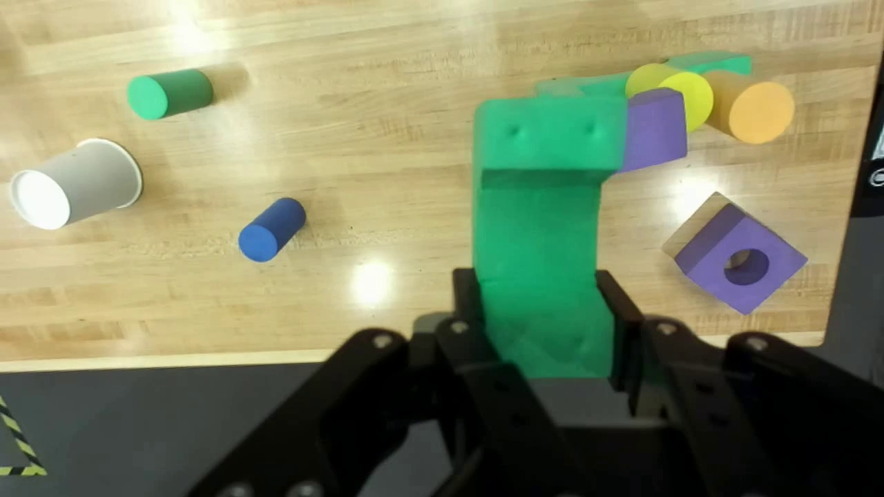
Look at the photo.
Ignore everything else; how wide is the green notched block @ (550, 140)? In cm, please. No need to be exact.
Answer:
~4 centimetres.
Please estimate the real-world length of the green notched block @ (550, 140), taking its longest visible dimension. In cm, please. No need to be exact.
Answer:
~8 centimetres.
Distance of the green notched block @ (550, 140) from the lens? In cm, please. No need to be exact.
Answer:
~13 centimetres.
